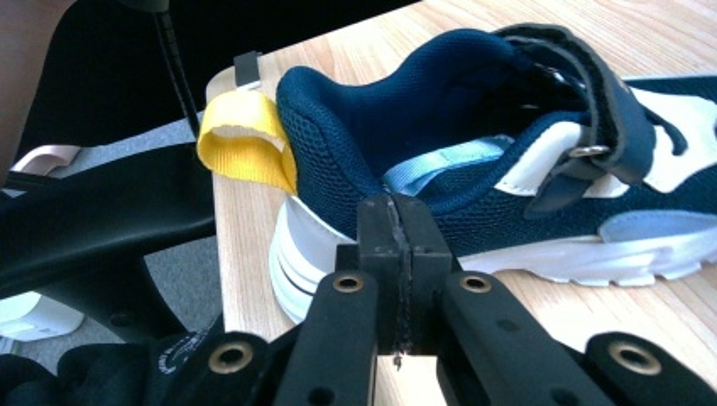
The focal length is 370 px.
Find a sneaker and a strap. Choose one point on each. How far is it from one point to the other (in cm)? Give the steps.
Sneaker: at (557, 161), depth: about 11.2 cm
Strap: at (247, 122), depth: about 12.0 cm
Gap in the image plane: about 9.8 cm
Depth gap = 12.0 - 11.2 = 0.8 cm
Distance = sqrt(gap in the image plane^2 + depth gap^2) = sqrt(9.8^2 + 0.8^2) = 9.8 cm
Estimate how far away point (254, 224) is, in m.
0.213
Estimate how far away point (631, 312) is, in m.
0.149
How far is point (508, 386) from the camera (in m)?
0.048
